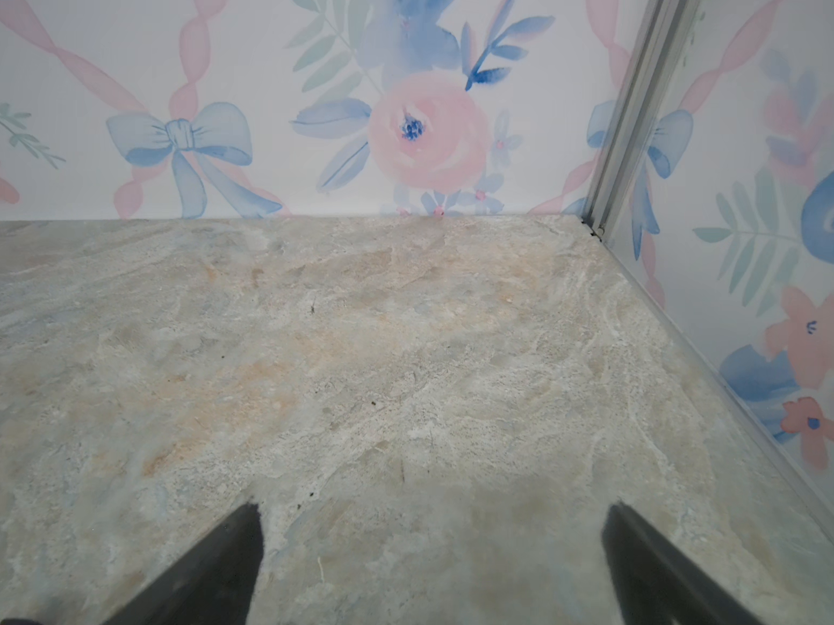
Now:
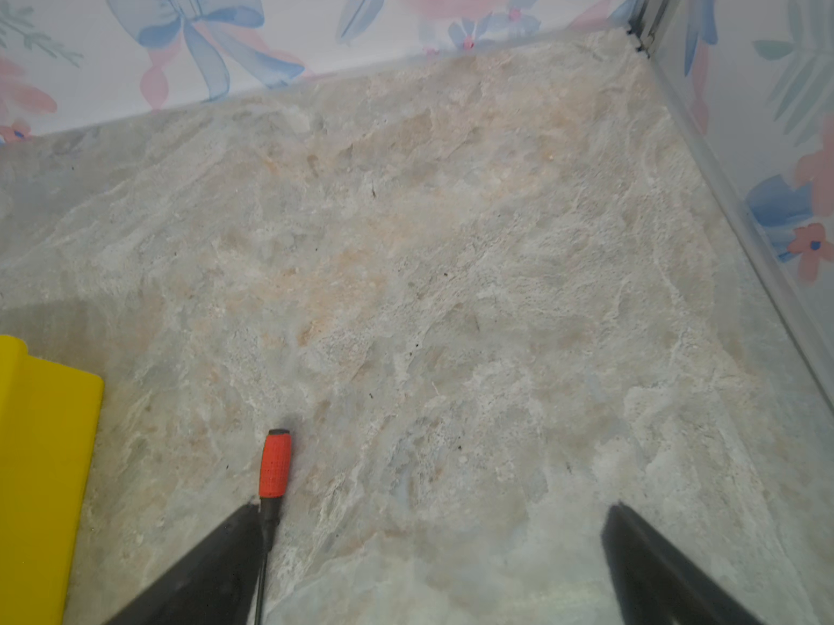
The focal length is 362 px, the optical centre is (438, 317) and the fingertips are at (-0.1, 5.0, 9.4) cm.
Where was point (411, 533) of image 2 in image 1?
out of view
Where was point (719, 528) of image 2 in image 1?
out of view
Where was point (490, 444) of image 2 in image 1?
out of view
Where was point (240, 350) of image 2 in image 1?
[51, 474]
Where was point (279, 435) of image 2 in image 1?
out of view
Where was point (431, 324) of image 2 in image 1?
[340, 466]
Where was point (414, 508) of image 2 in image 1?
out of view
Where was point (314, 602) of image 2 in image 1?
out of view
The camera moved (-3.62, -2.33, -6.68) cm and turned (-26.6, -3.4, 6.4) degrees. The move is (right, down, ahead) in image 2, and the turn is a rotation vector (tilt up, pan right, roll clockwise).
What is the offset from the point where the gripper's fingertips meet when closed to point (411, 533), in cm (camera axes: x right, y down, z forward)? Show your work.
Same point in image 1: out of view, so can't triangulate
Depth: about 25.2 cm
Right of the camera: about -1.8 cm
Down from the camera: about 14.1 cm
From the fingertips = (right, down, depth) - fingertips = (-1.8, 14.1, 25.2) - (-0.1, 5.0, 9.4) = (-1.7, 9.1, 15.8) cm
Between the fingers? no
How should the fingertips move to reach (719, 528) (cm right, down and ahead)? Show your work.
Same point in image 1: out of view, so can't triangulate
Depth: about 24.0 cm
Right of the camera: about 18.8 cm
Down from the camera: about 13.2 cm
From the fingertips = (right, down, depth) - fingertips = (18.8, 13.2, 24.0) - (-0.1, 5.0, 9.4) = (18.9, 8.2, 14.6) cm
Between the fingers? no
